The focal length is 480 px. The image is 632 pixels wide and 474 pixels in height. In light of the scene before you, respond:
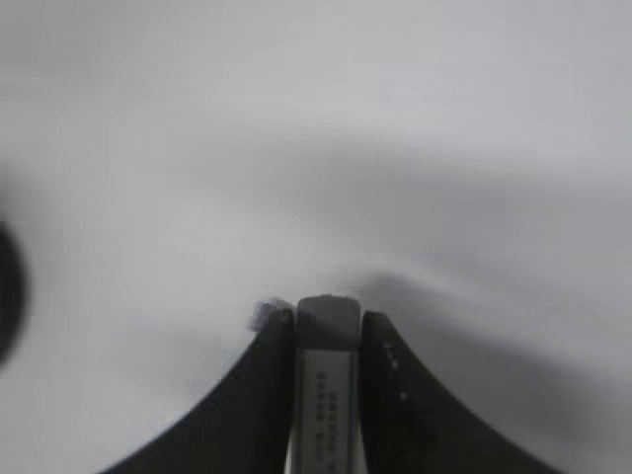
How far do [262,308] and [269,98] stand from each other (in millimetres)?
90

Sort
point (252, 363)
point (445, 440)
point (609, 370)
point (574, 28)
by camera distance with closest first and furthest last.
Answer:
point (445, 440)
point (252, 363)
point (609, 370)
point (574, 28)

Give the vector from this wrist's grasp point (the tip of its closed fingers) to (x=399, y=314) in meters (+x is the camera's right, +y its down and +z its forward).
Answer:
(0.029, 0.004, 0.061)

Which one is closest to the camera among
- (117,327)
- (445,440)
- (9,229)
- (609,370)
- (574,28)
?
(445,440)

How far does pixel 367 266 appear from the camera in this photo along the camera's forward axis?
18.8 cm

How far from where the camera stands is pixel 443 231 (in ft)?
0.600

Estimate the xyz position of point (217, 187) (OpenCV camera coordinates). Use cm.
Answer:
(-4.3, -1.4, 21.1)

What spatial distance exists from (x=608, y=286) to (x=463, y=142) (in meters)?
0.071

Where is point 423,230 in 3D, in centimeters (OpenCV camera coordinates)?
(4.1, 0.4, 18.5)

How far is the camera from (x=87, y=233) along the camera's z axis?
22.3 centimetres

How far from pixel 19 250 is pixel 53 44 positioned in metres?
0.105

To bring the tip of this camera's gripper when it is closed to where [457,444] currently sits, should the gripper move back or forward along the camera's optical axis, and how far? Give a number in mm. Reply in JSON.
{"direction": "back", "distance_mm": 54}

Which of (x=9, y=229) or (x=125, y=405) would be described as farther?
(x=9, y=229)

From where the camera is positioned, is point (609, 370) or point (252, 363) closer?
point (252, 363)

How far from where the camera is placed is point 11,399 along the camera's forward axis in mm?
217

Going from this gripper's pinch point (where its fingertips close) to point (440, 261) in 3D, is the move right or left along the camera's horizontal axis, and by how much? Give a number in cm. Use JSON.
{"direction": "right", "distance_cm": 4.4}

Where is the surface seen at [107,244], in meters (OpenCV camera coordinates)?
(-0.094, 0.011, 0.219)

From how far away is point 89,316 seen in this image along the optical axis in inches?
8.44

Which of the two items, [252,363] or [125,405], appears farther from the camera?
[125,405]

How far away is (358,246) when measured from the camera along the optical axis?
0.190 meters

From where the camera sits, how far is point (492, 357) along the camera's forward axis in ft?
0.559

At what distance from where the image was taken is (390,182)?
0.629ft

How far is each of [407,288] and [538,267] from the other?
4.6cm

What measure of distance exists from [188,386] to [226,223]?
2.66 inches

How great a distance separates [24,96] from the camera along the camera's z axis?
0.248 m

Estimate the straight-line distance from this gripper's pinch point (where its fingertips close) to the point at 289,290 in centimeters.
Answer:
7.4

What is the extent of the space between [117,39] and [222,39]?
57mm
